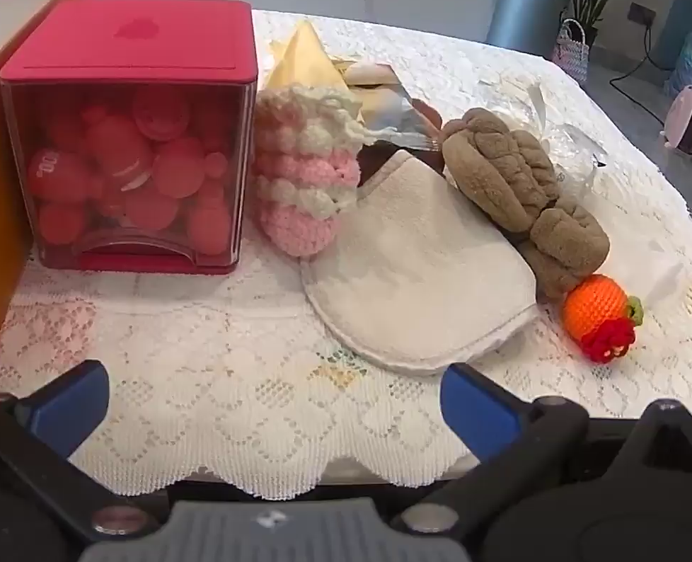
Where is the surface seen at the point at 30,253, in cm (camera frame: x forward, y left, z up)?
(25.5, 17.3, 1.3)

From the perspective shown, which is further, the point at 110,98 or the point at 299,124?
the point at 299,124

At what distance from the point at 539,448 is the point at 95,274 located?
0.246 meters

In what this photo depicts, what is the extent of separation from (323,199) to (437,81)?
1.099 feet

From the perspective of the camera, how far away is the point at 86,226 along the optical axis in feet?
0.802

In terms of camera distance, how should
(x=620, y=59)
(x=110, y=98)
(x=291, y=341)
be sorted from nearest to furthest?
(x=110, y=98) → (x=291, y=341) → (x=620, y=59)

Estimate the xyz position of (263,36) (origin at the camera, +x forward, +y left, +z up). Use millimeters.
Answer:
(525, 84, 263)

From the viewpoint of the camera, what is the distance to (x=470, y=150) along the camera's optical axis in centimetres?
27.7

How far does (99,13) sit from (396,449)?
0.266 m

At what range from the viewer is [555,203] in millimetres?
303

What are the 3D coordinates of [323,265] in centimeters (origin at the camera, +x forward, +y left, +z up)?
(29.1, 1.2, 0.9)

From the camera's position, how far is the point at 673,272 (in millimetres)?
357

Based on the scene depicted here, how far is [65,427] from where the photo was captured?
0.326 ft

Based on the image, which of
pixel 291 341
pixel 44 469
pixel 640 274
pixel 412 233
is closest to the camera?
pixel 44 469

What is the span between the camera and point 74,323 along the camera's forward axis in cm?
23.4

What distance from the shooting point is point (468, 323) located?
272 mm

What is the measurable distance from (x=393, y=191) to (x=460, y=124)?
0.211 feet

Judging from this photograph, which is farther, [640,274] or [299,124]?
[640,274]

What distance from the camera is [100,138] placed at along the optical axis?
21.5 cm

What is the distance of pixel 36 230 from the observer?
23.9 cm

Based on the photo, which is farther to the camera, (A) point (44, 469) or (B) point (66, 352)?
(B) point (66, 352)

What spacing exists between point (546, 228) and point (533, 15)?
1.528 m

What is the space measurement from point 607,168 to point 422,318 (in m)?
0.319
